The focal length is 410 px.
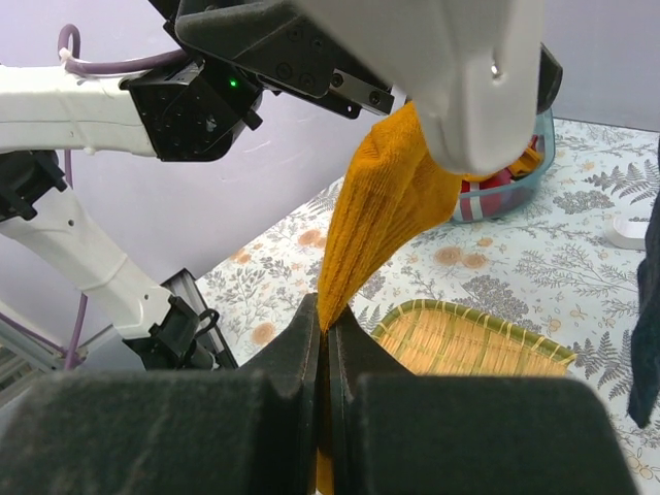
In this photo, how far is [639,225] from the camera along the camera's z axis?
0.475 m

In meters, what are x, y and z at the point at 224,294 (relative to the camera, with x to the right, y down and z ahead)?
(-0.194, 0.077, 0.742)

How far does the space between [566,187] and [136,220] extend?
740mm

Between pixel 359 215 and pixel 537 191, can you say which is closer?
pixel 359 215

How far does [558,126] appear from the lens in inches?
28.13

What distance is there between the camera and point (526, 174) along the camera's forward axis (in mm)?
614

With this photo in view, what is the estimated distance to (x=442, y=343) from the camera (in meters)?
0.473

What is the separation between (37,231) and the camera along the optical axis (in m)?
0.388

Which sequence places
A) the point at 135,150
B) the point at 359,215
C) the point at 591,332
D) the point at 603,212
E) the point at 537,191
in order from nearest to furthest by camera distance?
the point at 359,215
the point at 135,150
the point at 591,332
the point at 603,212
the point at 537,191

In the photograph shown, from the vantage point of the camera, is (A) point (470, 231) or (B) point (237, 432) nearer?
(B) point (237, 432)

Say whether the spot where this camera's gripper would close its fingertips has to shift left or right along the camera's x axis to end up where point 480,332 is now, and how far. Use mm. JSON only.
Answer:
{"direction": "right", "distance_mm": 168}

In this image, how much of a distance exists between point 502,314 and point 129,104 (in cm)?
43.8

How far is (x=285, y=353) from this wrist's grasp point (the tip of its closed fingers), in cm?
6.0

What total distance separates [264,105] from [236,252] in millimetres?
297

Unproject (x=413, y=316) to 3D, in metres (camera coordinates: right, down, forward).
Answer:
(0.102, 0.079, 0.500)

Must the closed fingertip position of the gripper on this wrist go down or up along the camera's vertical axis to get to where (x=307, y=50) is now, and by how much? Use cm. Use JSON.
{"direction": "up", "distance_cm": 10.0}

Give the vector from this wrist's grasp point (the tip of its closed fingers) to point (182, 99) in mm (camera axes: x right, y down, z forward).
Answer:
(-91, -114, 102)

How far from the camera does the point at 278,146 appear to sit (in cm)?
83.9

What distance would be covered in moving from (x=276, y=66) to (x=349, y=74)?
33mm

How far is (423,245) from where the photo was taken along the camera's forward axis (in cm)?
62.7

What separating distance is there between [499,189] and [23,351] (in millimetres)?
854

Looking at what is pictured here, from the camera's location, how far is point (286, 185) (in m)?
0.880

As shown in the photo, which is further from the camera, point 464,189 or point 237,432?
point 464,189

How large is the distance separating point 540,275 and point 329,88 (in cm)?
42.9

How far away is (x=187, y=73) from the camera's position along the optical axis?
24.9cm

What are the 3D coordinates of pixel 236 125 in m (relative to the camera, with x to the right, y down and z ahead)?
(-0.060, -0.081, 0.258)

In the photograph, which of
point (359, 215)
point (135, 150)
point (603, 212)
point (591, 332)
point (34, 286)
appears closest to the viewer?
point (359, 215)
